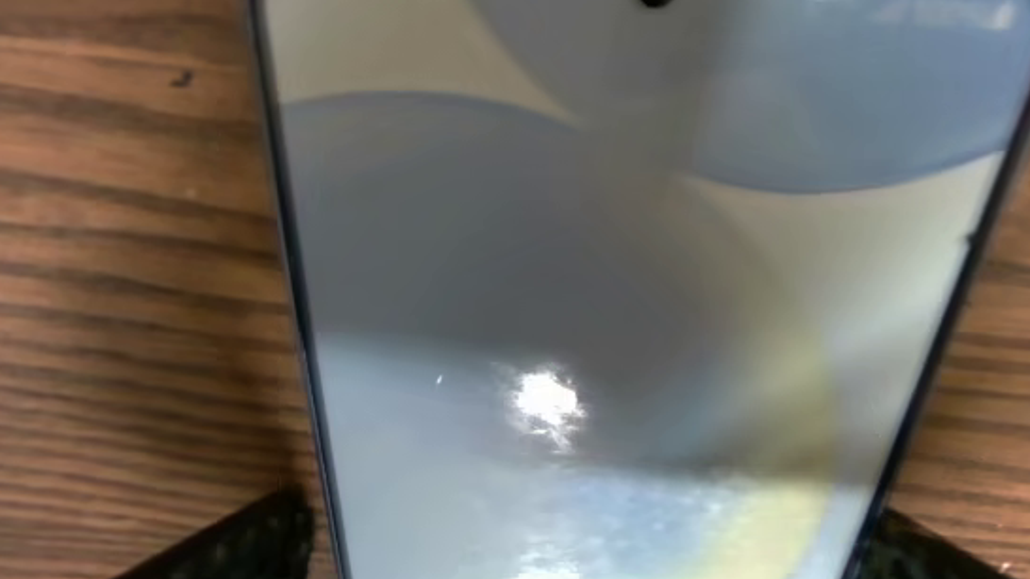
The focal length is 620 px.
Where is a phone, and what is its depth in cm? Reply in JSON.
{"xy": [644, 178], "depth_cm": 6.8}
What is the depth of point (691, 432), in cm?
8.4
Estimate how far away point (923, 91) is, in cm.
6.4
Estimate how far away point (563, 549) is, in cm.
9.5
